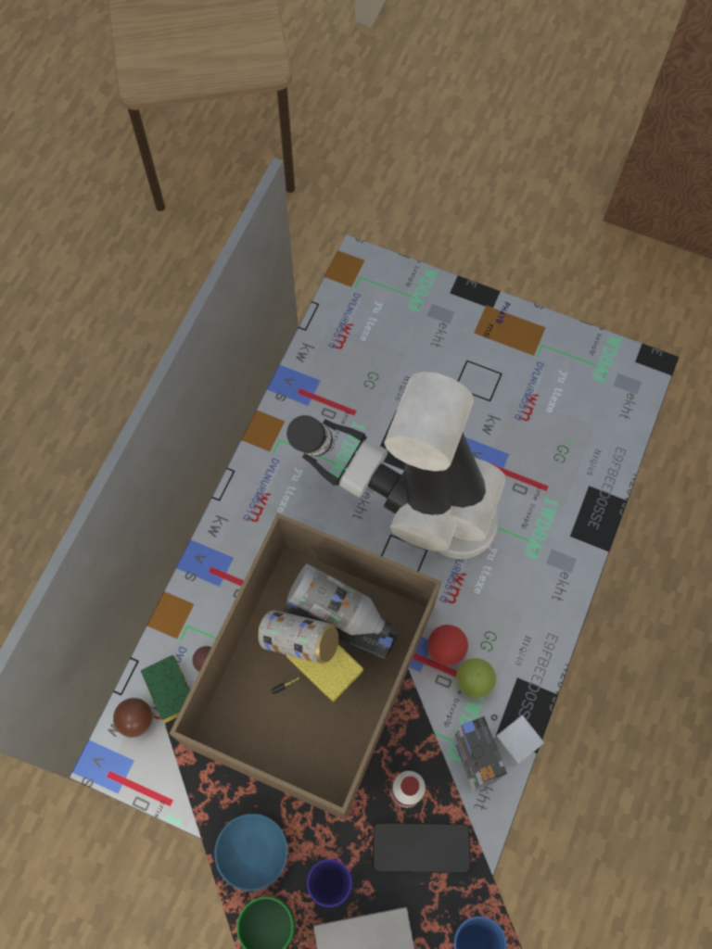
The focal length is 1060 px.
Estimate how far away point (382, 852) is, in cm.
175.9
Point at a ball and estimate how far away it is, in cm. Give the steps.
Pixel: (133, 717)
Edge pixels: (113, 717), (152, 717)
Apparent span = 152 − 113 = 39 px
Physical span ≈ 6.4 cm
Depth = focal length × physical span / apparent span = 1060 × 6.4 / 39 = 173.9 cm
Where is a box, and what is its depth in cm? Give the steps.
Pixel: (478, 753)
Edge pixels: (467, 723), (490, 783)
Apparent span = √((490 − 467)² + (783 − 723)²) = 64 px
Physical span ≈ 9.7 cm
Depth = focal length × physical span / apparent span = 1060 × 9.7 / 64 = 160.7 cm
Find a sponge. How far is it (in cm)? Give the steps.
Pixel: (166, 687)
Edge pixels: (151, 696), (186, 681)
Apparent span = √((186 − 151)² + (696 − 681)²) = 38 px
Physical span ≈ 6.4 cm
Depth = focal length × physical span / apparent span = 1060 × 6.4 / 38 = 178.5 cm
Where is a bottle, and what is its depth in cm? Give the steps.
Pixel: (408, 789)
Edge pixels: (396, 777), (419, 800)
Apparent span = √((419 − 396)² + (800 − 777)²) = 33 px
Physical span ≈ 5.1 cm
Depth = focal length × physical span / apparent span = 1060 × 5.1 / 33 = 163.8 cm
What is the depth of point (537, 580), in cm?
193.7
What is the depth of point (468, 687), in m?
1.813
